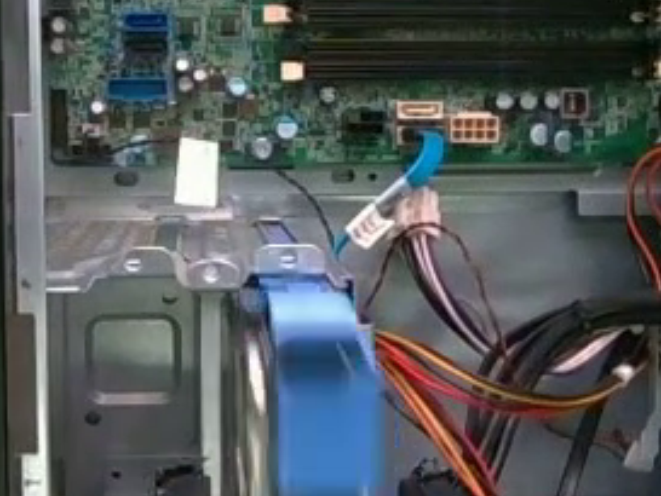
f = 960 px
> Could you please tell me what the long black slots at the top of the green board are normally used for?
Holding memory (RAM) modules
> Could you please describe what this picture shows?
It shows the inside of an open desktop computer case, with a green circuit board at the top, a metal bracket and a bright blue part below it, and bundles of coloured wires on the right.
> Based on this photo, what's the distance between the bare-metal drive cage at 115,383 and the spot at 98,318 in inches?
1.1 in
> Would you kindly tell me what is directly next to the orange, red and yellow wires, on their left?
The large blue plastic-looking part
